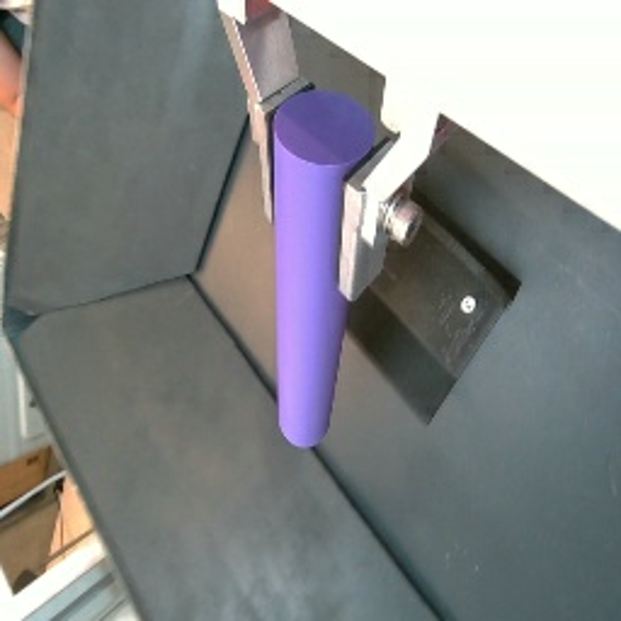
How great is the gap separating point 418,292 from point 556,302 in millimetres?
101

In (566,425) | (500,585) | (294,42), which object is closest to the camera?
(566,425)

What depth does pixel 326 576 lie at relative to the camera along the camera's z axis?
36.6 cm

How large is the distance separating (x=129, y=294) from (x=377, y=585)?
38.5 centimetres

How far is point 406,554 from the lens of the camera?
14.55 inches

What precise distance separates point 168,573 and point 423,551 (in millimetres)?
251

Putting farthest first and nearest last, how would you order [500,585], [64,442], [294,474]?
[64,442], [294,474], [500,585]

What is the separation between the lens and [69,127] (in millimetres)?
395

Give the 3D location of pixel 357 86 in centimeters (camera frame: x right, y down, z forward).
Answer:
(4.9, -15.2, 34.1)

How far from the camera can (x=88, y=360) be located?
45.8 centimetres

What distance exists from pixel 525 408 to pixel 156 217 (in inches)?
15.87

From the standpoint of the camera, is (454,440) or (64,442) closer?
(454,440)

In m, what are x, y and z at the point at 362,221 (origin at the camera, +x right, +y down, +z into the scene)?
(0.016, -0.019, 0.106)

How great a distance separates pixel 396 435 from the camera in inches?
14.19

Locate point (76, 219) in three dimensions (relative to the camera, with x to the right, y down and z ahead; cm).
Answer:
(-26.5, -7.9, 43.7)

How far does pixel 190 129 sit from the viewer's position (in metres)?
0.40

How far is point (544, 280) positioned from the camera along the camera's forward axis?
281 mm

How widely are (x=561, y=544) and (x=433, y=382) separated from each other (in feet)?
0.44

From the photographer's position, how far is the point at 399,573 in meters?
0.36

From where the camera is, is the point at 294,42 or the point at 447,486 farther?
the point at 294,42

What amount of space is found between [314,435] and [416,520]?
0.21 m

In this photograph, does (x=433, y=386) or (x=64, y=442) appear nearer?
(x=433, y=386)

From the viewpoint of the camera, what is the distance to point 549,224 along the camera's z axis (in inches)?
10.82
